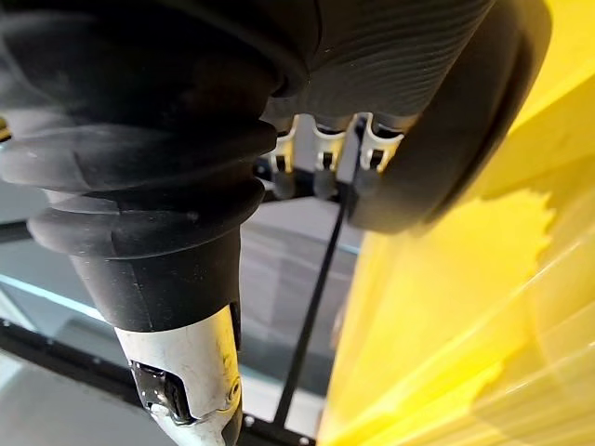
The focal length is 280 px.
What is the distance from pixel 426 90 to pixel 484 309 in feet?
0.38

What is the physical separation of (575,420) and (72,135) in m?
0.23

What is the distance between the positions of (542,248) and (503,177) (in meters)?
0.04

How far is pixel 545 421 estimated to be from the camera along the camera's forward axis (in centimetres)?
14.1

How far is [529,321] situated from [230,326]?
13.9cm

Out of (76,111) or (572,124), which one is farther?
(572,124)

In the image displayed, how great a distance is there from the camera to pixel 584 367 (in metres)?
0.12

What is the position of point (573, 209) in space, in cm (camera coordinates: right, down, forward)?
(10.1, -0.9, 9.9)

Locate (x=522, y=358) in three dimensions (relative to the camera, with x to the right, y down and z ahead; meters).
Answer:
(0.113, 0.061, 0.136)

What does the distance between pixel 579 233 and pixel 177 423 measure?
14.3cm

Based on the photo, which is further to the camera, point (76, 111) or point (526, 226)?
point (526, 226)

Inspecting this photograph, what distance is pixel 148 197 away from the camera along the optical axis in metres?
0.05

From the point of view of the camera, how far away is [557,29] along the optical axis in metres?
0.07

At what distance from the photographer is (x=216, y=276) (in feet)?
0.20

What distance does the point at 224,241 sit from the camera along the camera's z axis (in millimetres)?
60

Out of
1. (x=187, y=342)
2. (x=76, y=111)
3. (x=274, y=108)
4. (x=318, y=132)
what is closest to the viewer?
(x=76, y=111)

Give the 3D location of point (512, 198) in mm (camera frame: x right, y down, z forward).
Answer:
(98, -16, 124)

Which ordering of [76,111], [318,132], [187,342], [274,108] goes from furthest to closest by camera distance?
[318,132] > [274,108] > [187,342] > [76,111]

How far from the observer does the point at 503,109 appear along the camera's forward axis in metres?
0.08

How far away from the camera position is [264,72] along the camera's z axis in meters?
0.06

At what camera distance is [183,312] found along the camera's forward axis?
0.06 metres

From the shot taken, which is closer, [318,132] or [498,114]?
[498,114]

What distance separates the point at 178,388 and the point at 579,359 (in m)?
0.16
